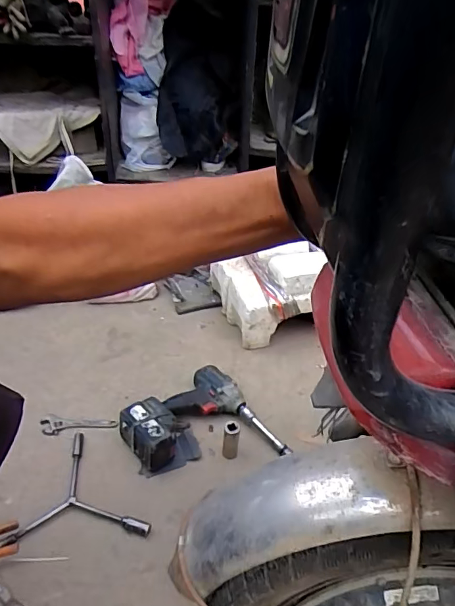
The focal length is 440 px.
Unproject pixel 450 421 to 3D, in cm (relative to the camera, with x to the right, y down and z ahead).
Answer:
(8.1, 4.3, 16.0)

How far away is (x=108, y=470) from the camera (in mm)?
774

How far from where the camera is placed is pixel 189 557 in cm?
37.7

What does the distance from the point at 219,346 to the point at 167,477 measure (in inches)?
13.65

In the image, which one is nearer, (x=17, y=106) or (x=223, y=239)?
(x=223, y=239)

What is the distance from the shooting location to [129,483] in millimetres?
760

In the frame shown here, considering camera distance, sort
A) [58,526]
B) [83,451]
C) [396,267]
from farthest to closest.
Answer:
[83,451], [58,526], [396,267]

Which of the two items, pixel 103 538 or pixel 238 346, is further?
pixel 238 346

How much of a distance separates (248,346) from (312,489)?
0.702 meters

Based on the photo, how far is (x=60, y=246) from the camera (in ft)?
1.063

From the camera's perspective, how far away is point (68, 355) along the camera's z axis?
981 millimetres

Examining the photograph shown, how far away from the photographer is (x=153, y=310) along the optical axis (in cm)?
113.6

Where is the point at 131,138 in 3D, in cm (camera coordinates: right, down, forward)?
(-26.5, -45.3, 121.9)

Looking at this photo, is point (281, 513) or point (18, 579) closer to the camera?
point (281, 513)

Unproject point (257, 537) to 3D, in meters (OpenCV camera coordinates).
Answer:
(0.023, 0.177, 0.334)

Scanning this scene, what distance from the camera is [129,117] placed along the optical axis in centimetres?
121.4

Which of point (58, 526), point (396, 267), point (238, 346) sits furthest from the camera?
point (238, 346)

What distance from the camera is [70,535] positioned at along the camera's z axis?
0.687 meters

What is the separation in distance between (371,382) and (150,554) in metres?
0.661

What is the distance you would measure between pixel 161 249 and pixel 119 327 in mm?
791

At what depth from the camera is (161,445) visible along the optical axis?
740 millimetres

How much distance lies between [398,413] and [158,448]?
0.649 m

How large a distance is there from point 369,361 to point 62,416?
82.6 cm
